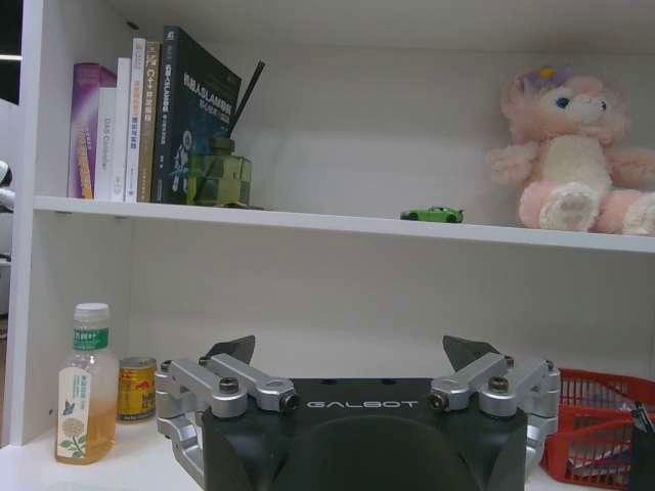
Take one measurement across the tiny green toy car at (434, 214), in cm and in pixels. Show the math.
Actual size ≈ 8.1 cm
Edges: (400, 214), (463, 214)
Apparent size = 463 - 400 = 63 px
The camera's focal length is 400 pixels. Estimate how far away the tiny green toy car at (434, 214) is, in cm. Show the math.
Distance from the camera = focal length * actual size / apparent size = 400 * 8.1 / 63 = 51.4 cm
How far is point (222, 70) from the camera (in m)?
0.69
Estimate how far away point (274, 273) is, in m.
0.75
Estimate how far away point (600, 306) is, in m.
0.71
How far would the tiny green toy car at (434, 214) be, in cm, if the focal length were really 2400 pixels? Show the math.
Distance from the camera = focal length * actual size / apparent size = 2400 * 8.1 / 63 = 308.6 cm
